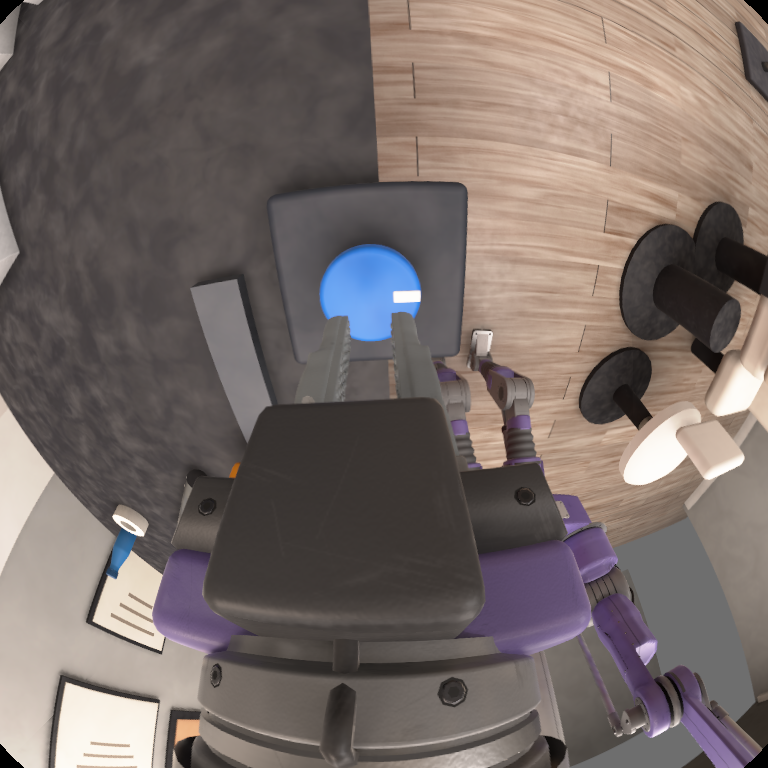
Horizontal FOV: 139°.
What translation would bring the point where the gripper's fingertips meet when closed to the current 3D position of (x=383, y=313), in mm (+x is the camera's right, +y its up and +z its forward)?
(7, 18, 43)

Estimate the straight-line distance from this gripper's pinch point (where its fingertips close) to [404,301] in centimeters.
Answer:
4.9

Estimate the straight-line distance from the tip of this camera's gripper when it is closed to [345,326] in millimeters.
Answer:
20

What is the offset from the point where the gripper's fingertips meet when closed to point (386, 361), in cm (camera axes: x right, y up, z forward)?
(1.0, -0.7, 14.5)

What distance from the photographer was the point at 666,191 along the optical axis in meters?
0.789

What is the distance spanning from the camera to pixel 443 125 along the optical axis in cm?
76.8

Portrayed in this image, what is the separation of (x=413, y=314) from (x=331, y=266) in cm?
6.3

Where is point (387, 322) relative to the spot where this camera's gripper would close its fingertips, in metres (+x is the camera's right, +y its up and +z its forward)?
(0.009, 0.012, 0.047)

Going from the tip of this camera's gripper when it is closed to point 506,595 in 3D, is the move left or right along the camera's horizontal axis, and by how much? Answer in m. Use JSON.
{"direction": "right", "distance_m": 0.027}

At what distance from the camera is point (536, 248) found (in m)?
1.011

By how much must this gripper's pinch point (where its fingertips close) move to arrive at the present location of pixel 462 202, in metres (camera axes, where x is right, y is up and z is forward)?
(0.063, 0.101, 0.032)

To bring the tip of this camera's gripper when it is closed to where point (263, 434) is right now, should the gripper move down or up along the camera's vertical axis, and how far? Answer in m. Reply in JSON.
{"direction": "down", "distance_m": 0.037}

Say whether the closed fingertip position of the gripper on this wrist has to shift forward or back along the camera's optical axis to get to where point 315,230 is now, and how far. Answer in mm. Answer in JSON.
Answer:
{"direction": "forward", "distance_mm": 42}

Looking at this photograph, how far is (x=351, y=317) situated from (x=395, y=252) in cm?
5.3

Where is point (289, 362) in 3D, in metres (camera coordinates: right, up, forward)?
(-0.095, 0.022, 0.310)

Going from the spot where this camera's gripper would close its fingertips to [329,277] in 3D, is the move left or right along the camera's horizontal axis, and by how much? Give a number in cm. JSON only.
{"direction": "left", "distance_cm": 2.8}

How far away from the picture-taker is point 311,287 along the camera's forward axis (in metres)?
0.235

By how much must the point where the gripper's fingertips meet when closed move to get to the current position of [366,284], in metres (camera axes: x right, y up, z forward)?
(-0.004, 0.034, 0.031)

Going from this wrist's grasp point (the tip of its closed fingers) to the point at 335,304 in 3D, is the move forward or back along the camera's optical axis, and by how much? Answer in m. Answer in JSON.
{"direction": "forward", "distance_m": 0.038}
